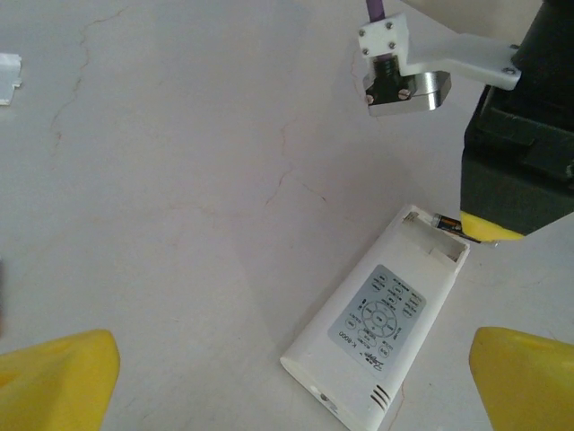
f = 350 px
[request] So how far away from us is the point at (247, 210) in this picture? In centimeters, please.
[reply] 24cm
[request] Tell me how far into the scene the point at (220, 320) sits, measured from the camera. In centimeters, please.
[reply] 19cm
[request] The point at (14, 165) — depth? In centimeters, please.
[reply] 22cm
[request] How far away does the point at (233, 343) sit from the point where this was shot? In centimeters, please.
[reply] 18cm
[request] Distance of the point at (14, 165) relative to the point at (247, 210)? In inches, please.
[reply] 6in
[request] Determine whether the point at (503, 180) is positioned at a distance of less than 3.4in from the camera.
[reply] no
